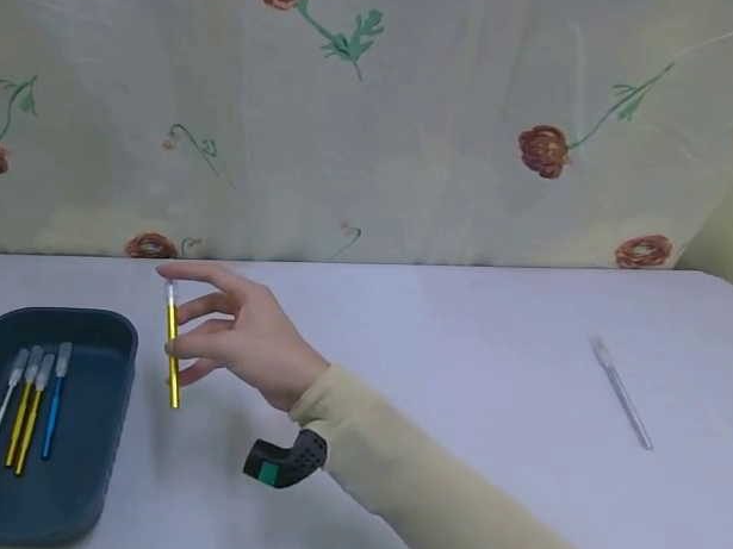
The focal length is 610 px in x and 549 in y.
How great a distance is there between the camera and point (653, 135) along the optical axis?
25.79 inches

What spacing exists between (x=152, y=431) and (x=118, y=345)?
109 millimetres

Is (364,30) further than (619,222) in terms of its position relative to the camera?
No

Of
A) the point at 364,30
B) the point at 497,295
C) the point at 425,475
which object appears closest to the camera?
the point at 425,475

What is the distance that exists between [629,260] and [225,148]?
0.525m

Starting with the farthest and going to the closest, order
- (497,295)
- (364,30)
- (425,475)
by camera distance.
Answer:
(497,295)
(364,30)
(425,475)

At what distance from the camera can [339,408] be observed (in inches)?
16.63

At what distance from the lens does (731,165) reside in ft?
2.347

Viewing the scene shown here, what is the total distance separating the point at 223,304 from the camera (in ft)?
1.684

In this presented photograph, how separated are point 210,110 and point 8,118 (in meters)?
0.214

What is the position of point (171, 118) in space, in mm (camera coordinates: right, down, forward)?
(-200, -179, 593)

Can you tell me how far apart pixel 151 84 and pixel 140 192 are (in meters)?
0.162

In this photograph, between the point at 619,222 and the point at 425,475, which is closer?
the point at 425,475

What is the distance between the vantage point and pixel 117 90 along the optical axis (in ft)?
1.786

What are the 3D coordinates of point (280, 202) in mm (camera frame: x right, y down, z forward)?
(-101, -93, 700)

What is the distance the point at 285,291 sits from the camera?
0.738m

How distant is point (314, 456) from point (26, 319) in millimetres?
374

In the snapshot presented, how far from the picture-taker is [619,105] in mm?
614

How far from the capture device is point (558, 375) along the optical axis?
2.303 ft

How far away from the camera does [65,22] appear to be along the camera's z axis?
472mm

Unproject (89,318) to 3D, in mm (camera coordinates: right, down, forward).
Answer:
(-293, 54, 609)

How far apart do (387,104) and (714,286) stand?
19.56 inches
